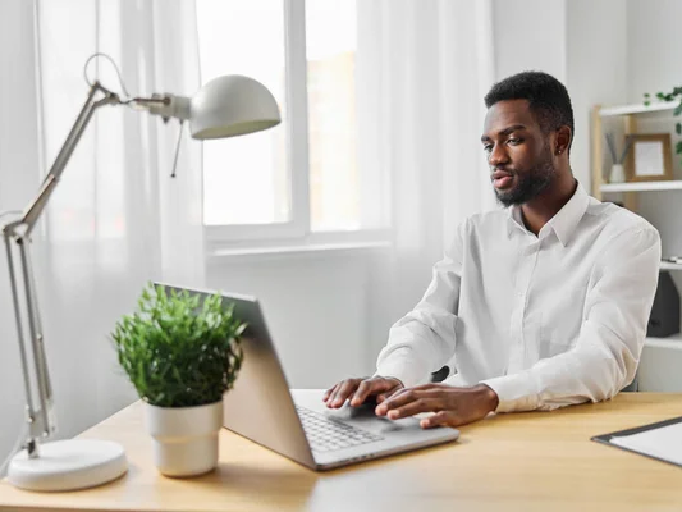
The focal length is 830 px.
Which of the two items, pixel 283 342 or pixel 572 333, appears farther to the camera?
pixel 283 342

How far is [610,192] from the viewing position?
3.50m

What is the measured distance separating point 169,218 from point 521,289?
3.39 ft

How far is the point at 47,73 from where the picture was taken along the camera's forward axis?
2132 millimetres

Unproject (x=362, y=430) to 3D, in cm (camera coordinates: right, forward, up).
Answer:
(3, 125, -26)

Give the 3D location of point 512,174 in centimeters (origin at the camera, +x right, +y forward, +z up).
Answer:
(41, 198, 19)

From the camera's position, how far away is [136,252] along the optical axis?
2.29 m

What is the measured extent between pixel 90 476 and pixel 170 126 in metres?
1.48

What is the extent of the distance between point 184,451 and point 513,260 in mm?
1145

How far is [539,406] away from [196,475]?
63cm

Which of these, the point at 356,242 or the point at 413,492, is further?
the point at 356,242

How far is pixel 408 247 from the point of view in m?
3.06

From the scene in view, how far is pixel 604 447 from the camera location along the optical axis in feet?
3.84

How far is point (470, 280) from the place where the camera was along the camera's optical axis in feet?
6.72

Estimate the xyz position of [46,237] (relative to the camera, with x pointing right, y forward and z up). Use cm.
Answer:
(-76, 213, 5)

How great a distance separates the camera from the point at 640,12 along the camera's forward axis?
358cm

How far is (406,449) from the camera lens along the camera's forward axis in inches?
45.9

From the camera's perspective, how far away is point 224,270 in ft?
8.60

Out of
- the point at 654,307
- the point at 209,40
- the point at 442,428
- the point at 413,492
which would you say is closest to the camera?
the point at 413,492

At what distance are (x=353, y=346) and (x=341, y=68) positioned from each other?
40.2 inches

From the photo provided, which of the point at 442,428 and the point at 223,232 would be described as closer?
the point at 442,428

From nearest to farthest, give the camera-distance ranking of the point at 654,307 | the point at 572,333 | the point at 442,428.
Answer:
the point at 442,428
the point at 572,333
the point at 654,307

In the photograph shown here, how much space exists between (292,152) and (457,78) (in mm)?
723
